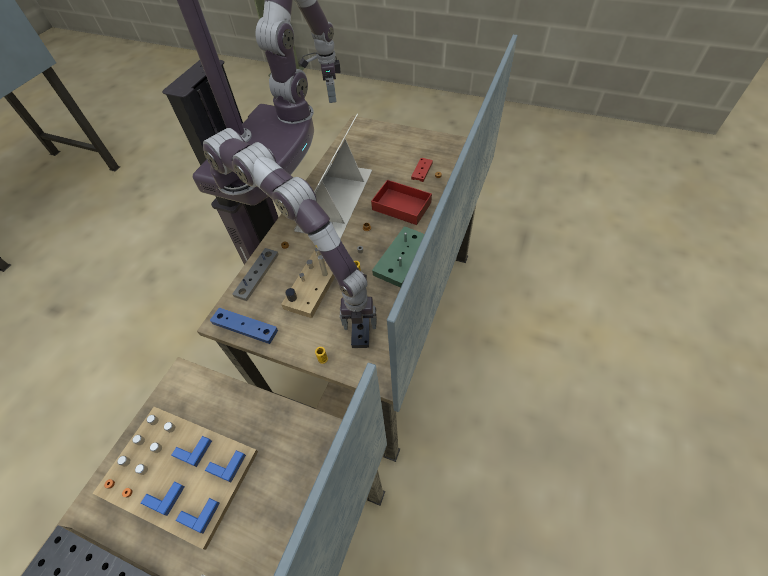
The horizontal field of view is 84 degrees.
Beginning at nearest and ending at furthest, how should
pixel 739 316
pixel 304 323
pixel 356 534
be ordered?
1. pixel 304 323
2. pixel 356 534
3. pixel 739 316

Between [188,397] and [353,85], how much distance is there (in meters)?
3.281

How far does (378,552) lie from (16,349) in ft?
7.283

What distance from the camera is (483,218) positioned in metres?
2.762

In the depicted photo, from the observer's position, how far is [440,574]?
166.5cm

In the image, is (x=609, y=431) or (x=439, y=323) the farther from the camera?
(x=439, y=323)

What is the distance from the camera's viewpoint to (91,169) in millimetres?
3242

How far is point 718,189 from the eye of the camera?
281.9 centimetres

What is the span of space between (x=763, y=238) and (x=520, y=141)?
1624 millimetres

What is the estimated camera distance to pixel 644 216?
8.888 feet

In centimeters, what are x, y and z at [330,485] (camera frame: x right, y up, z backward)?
(-9.3, -34.2, -73.8)

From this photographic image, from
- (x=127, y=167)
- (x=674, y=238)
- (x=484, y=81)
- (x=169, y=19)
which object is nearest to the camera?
(x=674, y=238)

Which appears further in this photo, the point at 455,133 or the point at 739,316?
the point at 455,133

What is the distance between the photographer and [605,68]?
10.077 ft

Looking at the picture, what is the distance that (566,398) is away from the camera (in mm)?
2048

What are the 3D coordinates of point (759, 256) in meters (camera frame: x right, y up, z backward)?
(2.191, 0.184, -2.486)

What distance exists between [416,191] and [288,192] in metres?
0.772

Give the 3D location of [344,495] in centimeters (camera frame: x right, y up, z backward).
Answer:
(-8.1, -42.6, -87.5)

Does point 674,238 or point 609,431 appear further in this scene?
point 674,238

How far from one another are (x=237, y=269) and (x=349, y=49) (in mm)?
2297

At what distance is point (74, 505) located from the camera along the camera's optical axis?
112.6 cm

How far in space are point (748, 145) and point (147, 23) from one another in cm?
535.9

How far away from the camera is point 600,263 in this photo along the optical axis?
2.508 metres
